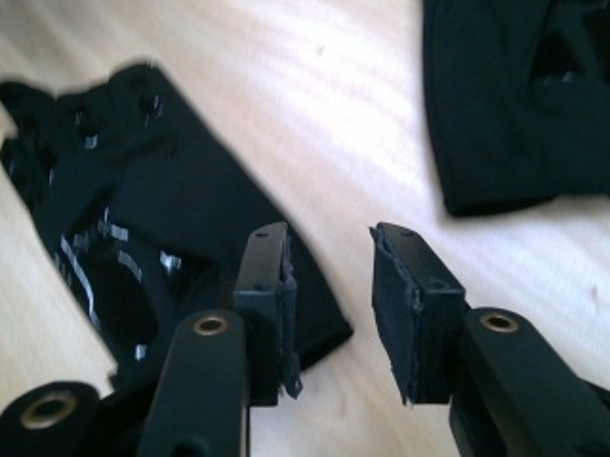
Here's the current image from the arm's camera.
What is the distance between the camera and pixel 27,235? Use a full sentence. In this image, the depth of pixel 27,235 is roughly 20.7 cm.
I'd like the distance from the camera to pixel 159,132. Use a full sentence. Pixel 159,132 sits 19.9 cm from the camera.
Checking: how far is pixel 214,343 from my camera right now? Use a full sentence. Measured from the camera, pixel 214,343 is 6.5 cm away.
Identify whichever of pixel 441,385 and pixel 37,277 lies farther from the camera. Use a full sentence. Looking at pixel 441,385 and pixel 37,277, the one further back is pixel 37,277.
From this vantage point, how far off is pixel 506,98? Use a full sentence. The camera is separated from pixel 506,98 by 17.8 cm.
